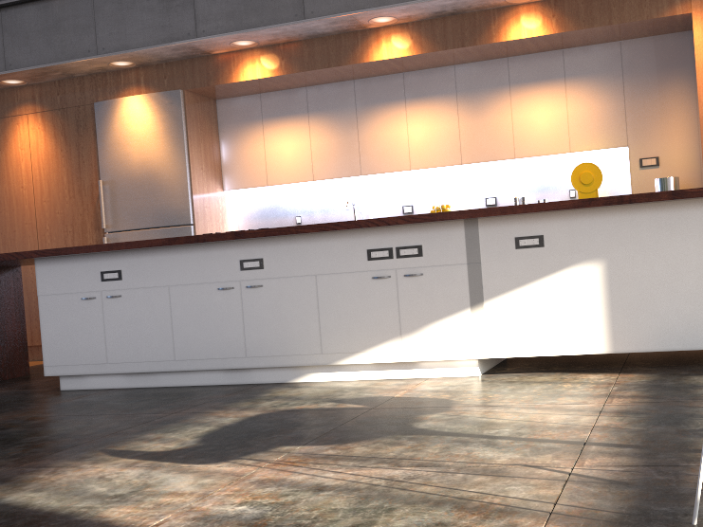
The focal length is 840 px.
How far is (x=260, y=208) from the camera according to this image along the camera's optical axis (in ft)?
28.0

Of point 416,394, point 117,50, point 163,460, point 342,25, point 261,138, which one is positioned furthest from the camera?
point 261,138

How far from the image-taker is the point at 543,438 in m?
3.04

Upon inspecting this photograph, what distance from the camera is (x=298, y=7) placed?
273 inches

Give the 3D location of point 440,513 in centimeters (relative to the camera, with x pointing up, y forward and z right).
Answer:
(-68, 225, 24)

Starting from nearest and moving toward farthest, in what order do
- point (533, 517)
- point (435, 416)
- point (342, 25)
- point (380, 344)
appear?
point (533, 517)
point (435, 416)
point (380, 344)
point (342, 25)

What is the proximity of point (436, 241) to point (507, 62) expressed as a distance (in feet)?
10.2

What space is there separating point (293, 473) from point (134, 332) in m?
3.04

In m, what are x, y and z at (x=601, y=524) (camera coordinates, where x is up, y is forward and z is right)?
(-0.65, 2.02, 0.62)

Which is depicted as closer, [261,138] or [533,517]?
[533,517]

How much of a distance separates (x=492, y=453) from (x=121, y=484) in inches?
50.3

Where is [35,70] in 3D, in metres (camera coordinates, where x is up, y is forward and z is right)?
(1.77, 8.03, -2.88)

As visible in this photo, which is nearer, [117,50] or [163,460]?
[163,460]

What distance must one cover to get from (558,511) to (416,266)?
2819mm

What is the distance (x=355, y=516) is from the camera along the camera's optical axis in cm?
231

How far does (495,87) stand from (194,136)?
2830mm

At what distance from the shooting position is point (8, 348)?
23.2 ft

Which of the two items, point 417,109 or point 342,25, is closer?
point 342,25

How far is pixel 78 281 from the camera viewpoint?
228 inches

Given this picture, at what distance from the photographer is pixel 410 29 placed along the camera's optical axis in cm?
709

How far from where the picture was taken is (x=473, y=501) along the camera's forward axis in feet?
7.63

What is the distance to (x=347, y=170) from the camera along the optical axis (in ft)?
26.0

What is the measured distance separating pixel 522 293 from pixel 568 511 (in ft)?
8.51
